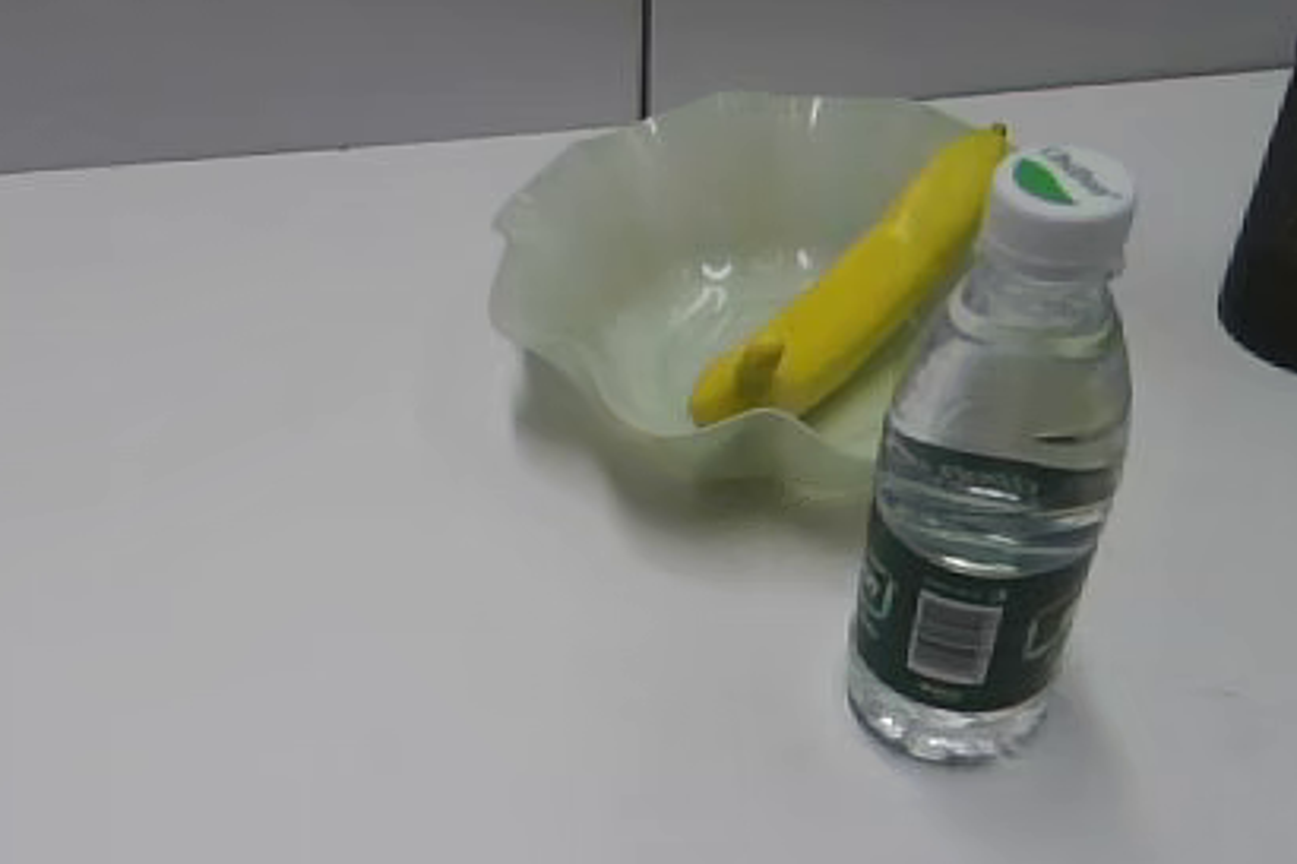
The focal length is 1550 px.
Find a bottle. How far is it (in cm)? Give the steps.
Pixel: (1004, 441)
Edge pixels: (884, 430), (1117, 477)
Size in pixels = √((1117 − 884)² + (477 − 430)²) = 238 px
Physical size ≈ 5.5 cm
Depth = focal length × physical size / size in pixels = 1550 × 5.5 / 238 = 35.8 cm
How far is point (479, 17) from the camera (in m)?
0.662
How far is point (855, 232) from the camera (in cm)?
60.2
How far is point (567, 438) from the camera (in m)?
0.555
